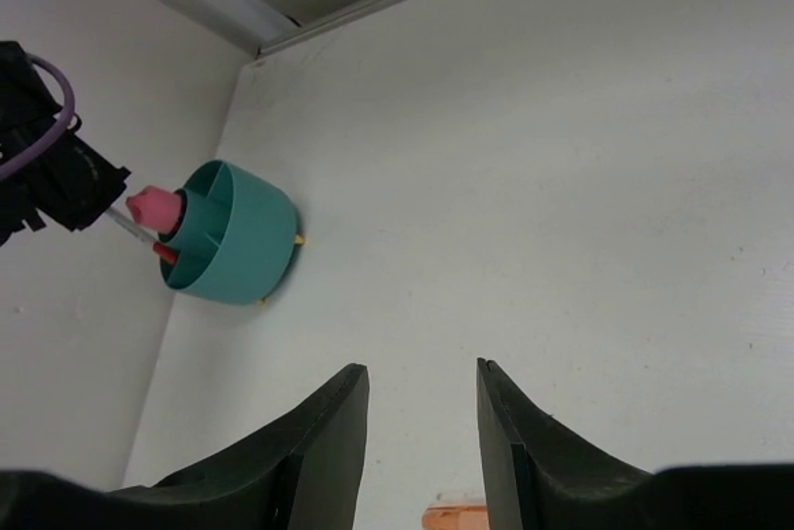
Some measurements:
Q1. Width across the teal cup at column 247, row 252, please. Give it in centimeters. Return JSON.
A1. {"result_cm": 11.0}

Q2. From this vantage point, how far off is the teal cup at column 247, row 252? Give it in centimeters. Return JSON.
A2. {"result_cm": 54.1}

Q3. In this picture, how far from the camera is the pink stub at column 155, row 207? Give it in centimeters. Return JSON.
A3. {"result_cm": 52.1}

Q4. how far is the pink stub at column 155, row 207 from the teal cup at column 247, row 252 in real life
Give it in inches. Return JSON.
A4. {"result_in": 3.7}

